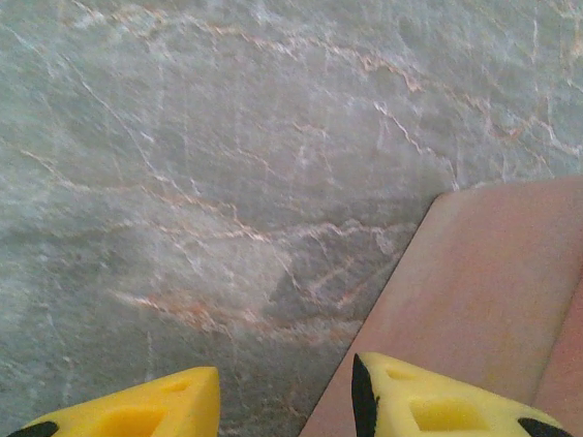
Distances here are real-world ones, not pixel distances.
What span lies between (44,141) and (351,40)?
0.118 metres

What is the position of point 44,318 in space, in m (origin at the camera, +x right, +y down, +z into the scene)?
(-0.069, 0.028, 0.110)

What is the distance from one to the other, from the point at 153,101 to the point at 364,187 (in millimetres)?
84

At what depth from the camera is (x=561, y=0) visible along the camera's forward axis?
0.233m

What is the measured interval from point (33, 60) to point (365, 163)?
0.117 meters

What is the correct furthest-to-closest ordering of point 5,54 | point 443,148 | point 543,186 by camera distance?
1. point 443,148
2. point 543,186
3. point 5,54

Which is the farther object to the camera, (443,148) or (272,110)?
(443,148)

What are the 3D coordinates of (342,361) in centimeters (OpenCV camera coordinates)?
(1.9, 5.4, 15.3)

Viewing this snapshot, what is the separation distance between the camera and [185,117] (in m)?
0.131

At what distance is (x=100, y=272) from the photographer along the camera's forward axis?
117 millimetres

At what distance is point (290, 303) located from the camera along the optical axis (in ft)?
0.476

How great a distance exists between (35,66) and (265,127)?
0.071m

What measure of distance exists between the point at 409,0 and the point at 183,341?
0.168 meters

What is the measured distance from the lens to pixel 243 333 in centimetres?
13.6

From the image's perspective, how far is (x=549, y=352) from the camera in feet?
0.315

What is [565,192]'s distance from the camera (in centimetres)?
12.2

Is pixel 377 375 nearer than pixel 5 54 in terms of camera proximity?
Yes

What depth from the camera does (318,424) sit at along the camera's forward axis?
140 millimetres

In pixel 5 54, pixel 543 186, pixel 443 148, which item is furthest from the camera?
pixel 443 148

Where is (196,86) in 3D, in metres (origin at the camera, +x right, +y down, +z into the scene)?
(-0.031, -0.044, 0.134)

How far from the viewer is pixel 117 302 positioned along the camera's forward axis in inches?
4.68

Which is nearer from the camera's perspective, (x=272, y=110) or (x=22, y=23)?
(x=22, y=23)

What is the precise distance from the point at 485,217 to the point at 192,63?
0.112 meters
